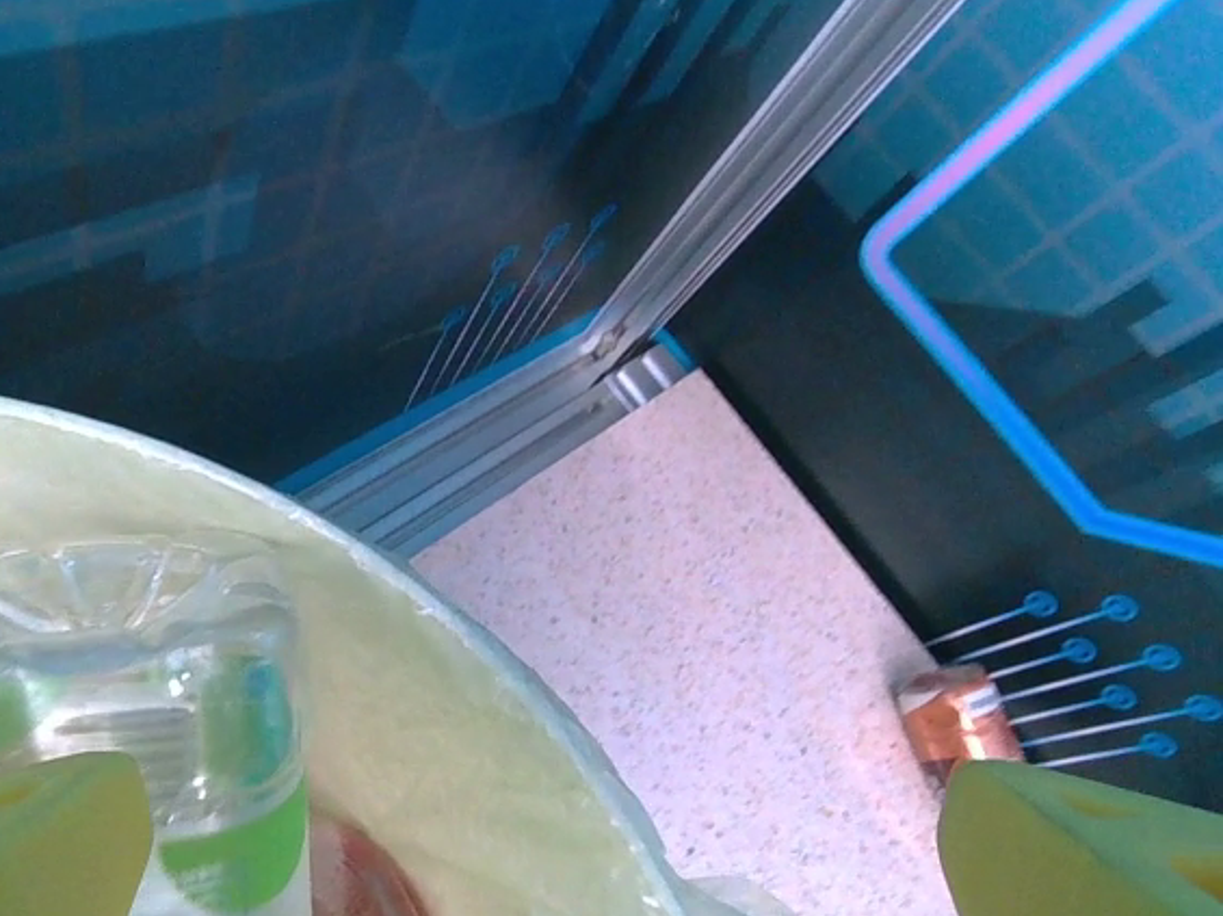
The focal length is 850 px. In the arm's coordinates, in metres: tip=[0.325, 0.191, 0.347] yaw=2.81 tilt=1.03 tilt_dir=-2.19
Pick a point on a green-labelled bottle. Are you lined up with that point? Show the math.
Green-labelled bottle: pixel (163, 665)
Spot straight below the gripper: (295, 874)
Gap right in the picture ≈ -0.042 m
Gap up in the picture ≈ 0.024 m
Picture right, in the arm's axes = (cos(yaw), sin(yaw)) = (cos(2.81), sin(2.81)) = (-0.946, 0.326)
Picture up, in the arm's axes = (-sin(yaw), cos(yaw)) = (-0.326, -0.946)
Move = gap right × picture right + gap up × picture up = -0.042 × (-0.946, 0.326) + 0.024 × (-0.326, -0.946) = (0.032, -0.036) m
Target = tip + move = (0.325, 0.191) + (0.032, -0.036) = (0.357, 0.155) m
Distance to move = √(0.032² + (-0.036)²) = 0.048 m
Lined up (within 0.02 m)? 0.048 ≥ 0.02, so no
